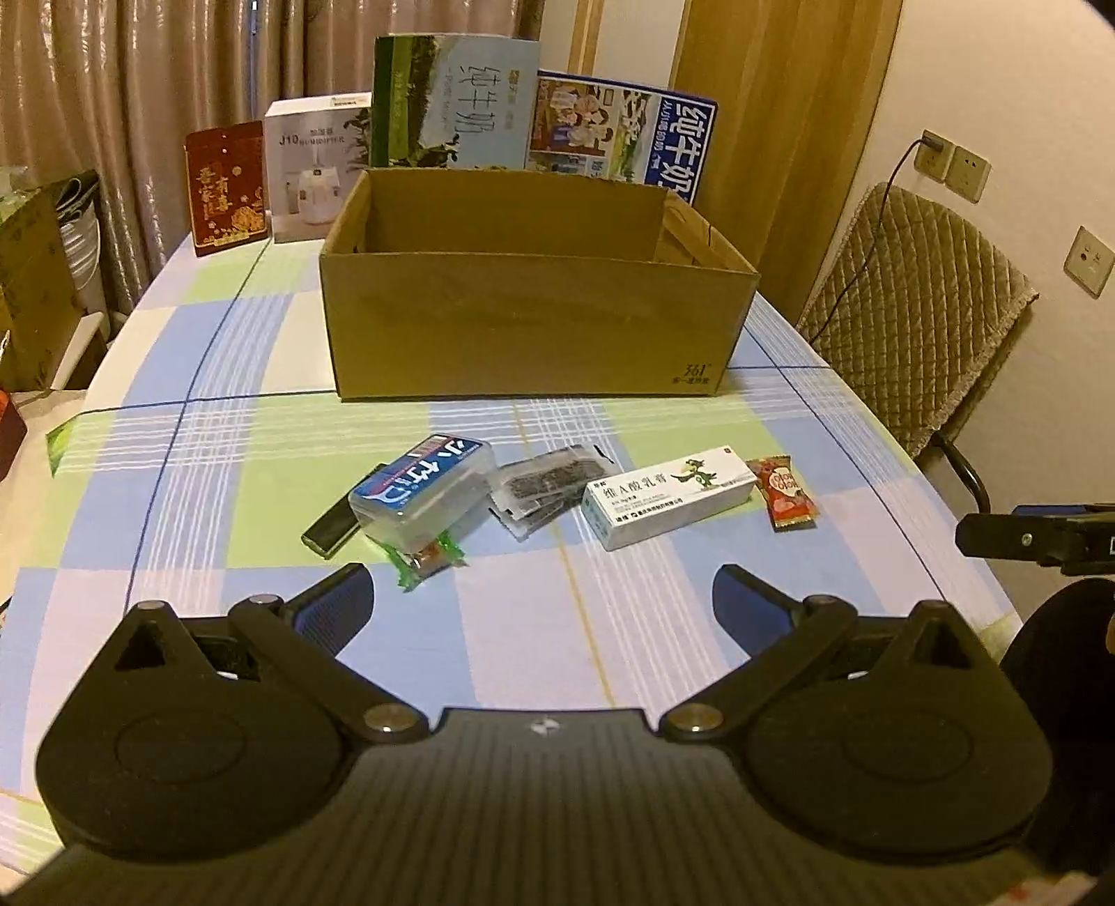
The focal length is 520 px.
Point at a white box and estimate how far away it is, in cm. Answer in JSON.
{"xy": [628, 507], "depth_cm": 32.0}
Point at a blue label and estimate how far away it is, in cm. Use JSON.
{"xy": [431, 461], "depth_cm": 30.9}
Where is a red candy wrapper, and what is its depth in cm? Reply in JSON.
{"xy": [791, 507], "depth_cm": 35.2}
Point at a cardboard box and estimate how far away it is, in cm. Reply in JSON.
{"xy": [481, 281], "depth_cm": 33.9}
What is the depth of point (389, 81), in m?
0.48
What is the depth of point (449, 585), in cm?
29.2
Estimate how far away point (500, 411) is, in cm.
41.0
